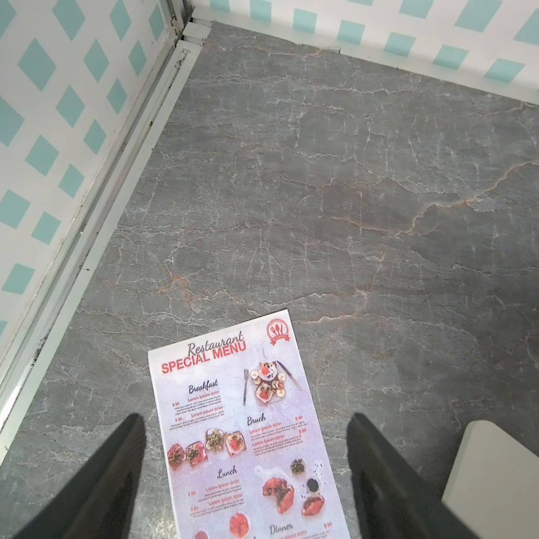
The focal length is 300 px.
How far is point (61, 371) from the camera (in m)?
0.292
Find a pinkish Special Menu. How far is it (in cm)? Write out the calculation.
Location: (240, 429)
Endpoints: (164, 456), (318, 424)
Size in the image = √((318 - 164)² + (456 - 424)²) = 157 px
True size ≈ 13.9 cm
Depth = focal length × true size / size in the image = 300 × 13.9 / 157 = 26.6 cm
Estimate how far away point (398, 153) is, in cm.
32.2
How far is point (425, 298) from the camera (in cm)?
28.5
